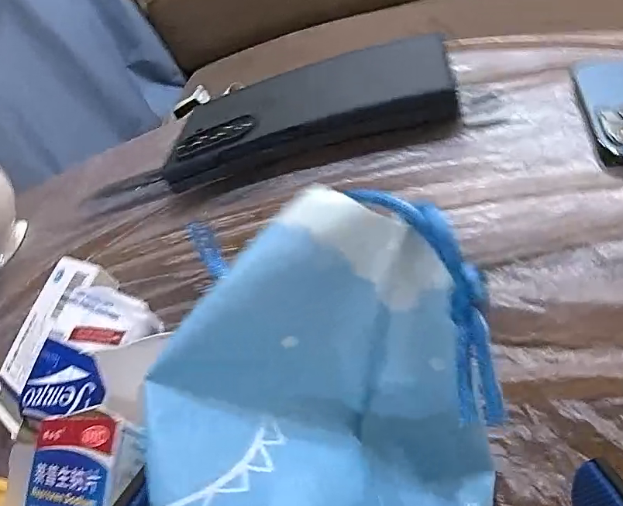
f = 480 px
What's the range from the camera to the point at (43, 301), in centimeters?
23.1 centimeters
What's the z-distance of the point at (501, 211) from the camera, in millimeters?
163 millimeters
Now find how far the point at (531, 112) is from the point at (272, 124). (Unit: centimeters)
12.1 centimeters
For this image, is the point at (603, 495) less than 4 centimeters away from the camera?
no
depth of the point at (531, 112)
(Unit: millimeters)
190 millimeters
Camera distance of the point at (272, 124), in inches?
9.0 inches
